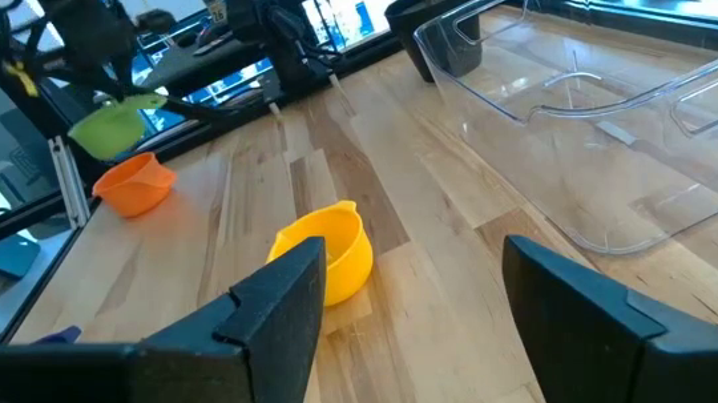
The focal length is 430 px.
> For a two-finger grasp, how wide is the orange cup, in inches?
A gripper closing on the orange cup needs an opening of about 3.2 inches.
